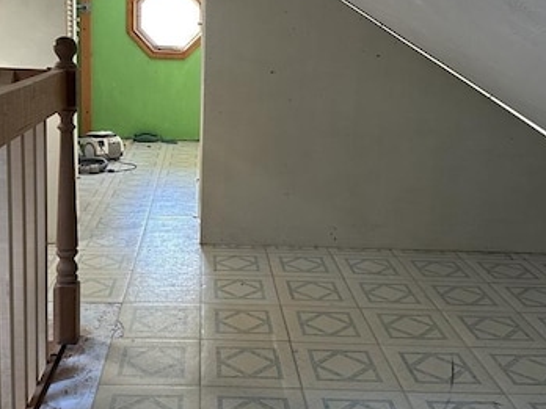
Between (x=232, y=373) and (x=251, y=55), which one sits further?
(x=251, y=55)

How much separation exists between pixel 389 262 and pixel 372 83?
89cm

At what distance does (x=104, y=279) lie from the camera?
9.30ft

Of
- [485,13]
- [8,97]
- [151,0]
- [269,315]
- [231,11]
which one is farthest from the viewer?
[151,0]

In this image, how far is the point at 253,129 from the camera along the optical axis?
3249 millimetres

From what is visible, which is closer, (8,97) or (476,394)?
(8,97)

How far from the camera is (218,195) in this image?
3.31 meters

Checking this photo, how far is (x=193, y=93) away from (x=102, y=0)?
1.24 meters

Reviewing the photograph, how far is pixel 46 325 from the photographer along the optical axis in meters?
2.02

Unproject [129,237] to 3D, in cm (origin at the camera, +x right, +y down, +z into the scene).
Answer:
(-77, 17, 343)

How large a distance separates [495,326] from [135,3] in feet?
15.6

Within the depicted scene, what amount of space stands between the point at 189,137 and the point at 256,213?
3.25 metres

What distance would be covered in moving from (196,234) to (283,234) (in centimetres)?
48

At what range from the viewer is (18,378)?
1704 mm

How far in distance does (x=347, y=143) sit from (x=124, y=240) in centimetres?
126

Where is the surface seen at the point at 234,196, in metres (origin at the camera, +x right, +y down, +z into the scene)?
(-0.20, -0.04, 3.32)

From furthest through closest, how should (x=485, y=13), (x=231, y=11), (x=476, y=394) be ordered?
(x=231, y=11), (x=476, y=394), (x=485, y=13)

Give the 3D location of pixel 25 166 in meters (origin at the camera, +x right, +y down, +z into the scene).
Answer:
(-0.64, -0.10, 1.63)

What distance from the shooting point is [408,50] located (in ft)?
10.5

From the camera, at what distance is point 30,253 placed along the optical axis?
1.73 meters

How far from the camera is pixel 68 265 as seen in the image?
2.18 meters

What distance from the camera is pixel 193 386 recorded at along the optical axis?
2.05 metres
